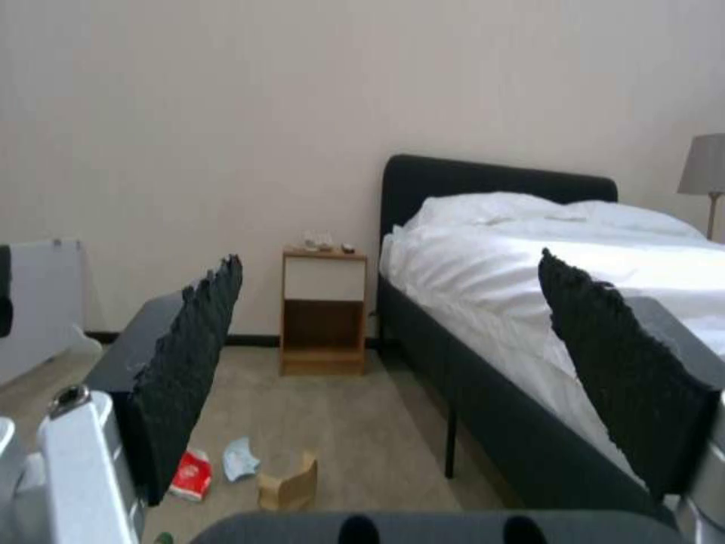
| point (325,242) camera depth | 175.9 cm |
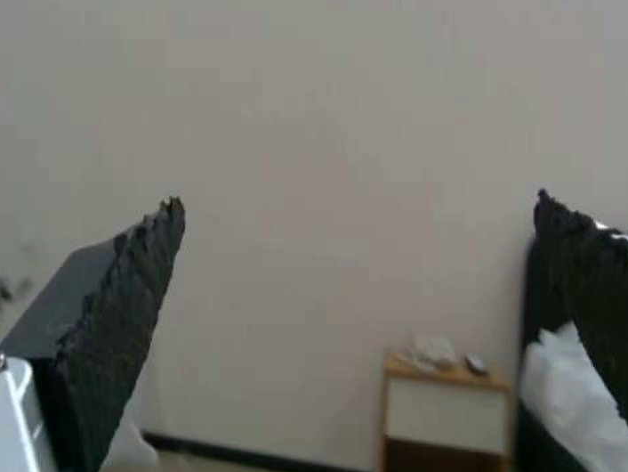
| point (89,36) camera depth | 194.7 cm |
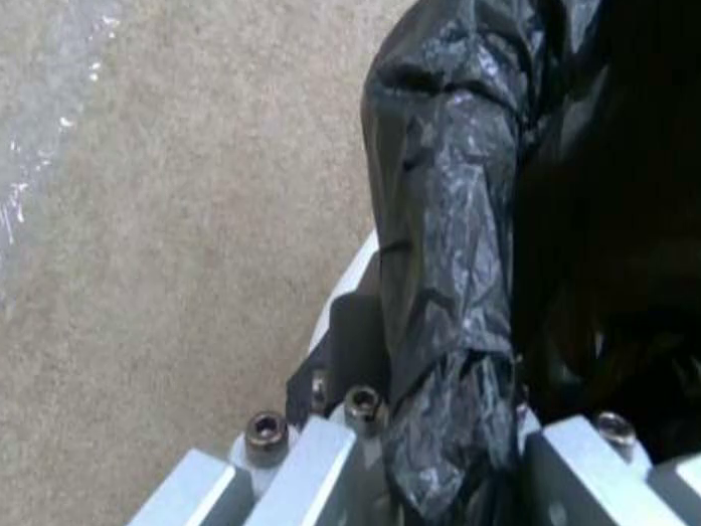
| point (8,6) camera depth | 42.3 cm |
